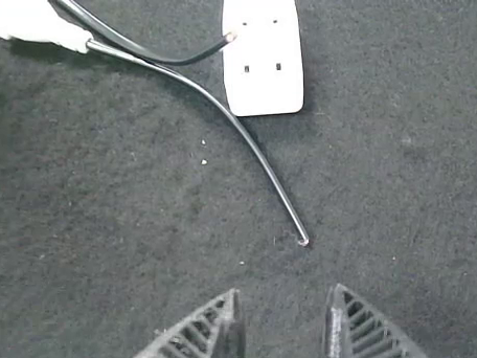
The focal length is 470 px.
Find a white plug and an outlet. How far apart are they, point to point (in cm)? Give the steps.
White plug: at (23, 20), depth ~ 19.6 cm
Outlet: at (263, 60), depth ~ 18.1 cm
Difference in the image plane ~ 10.2 cm
Depth difference = 19.6 - 18.1 = 1.5 cm
Distance = sqrt(difference in the image plane**2 + depth difference**2) = sqrt(10.2**2 + 1.5**2) = 10.3 cm
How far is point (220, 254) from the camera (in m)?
0.185
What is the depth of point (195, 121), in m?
0.198
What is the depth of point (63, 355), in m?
0.177
